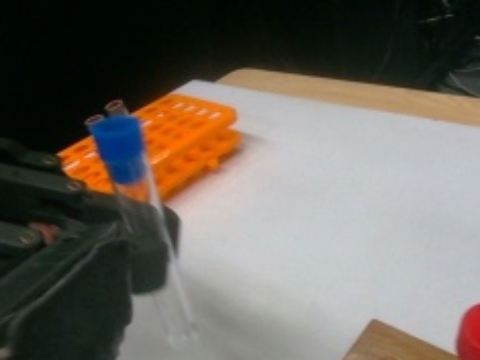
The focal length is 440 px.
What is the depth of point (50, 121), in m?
1.105
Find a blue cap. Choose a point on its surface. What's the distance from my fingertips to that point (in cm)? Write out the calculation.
Where the fingertips would meet: at (332, 248), depth ≈ 11.2 cm
Blue cap: at (115, 131), depth ≈ 14.1 cm
Forward = object depth − fingertip depth = 14.1 − 11.2 = 2.9 cm
Right of the fingertips ≈ -6.7 cm
Down from the fingertips ≈ -3.5 cm
Total distance = √(forward² + right² + down²) = √(2.9² + (-6.7)² + (-3.5)²) = 8.1 cm
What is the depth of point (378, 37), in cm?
152.6
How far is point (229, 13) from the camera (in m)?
1.617
